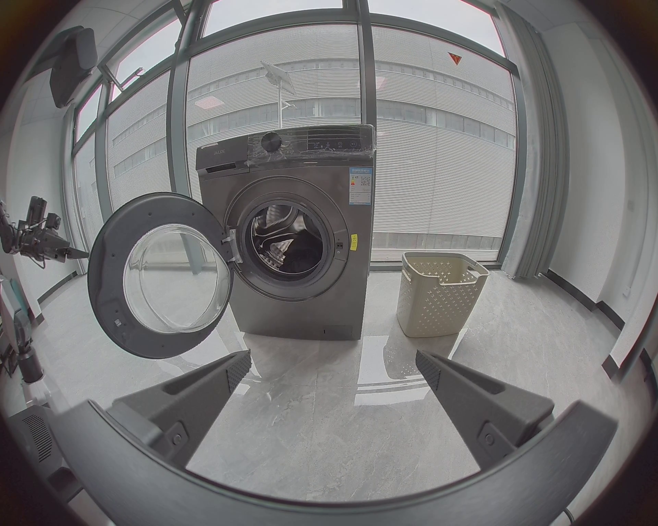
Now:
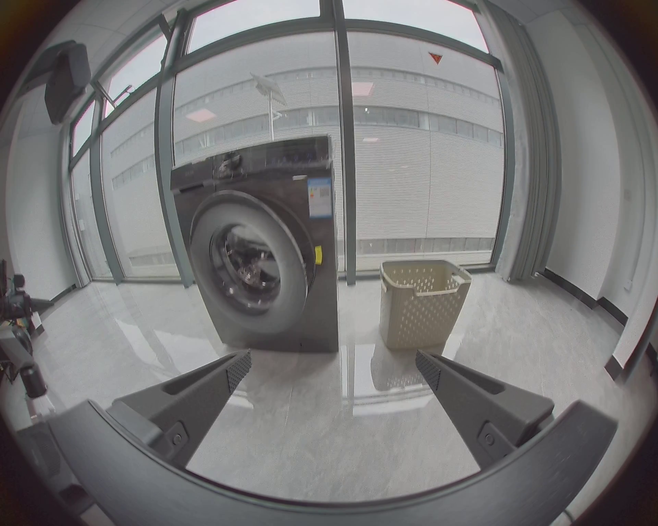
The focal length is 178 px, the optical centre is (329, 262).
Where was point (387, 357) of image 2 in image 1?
[406, 344]
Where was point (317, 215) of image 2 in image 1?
[356, 203]
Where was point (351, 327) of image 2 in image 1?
[369, 316]
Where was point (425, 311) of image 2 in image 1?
[444, 301]
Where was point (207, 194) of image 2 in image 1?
[239, 175]
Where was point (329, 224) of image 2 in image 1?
[368, 212]
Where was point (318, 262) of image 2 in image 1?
[352, 249]
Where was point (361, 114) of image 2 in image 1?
[382, 107]
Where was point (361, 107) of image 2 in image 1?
[383, 100]
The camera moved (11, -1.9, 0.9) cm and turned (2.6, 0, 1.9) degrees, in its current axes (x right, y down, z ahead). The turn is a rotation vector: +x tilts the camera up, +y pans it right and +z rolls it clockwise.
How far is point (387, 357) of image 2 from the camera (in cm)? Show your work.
Match in image 1: (406, 344)
Lens distortion: too large to triangulate
Estimated depth ≈ 71.0 cm
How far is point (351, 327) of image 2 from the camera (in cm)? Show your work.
Match in image 1: (369, 316)
Lens distortion: small
Without the rotation = (369, 316) rotated by (-2.6, 0, -1.9) degrees = (372, 324)
Parallax in x = 372 - 351 = 21 px
Pixels from centre = 372 - 329 = 43 px
Depth = (focal length × move right - pixels from centre × move ahead) / parallax = (178 × 11 - 43 × 0.9) / 21 = (1958 - 38.7) / 21 = 1919.3 / 21 = 91.4 cm
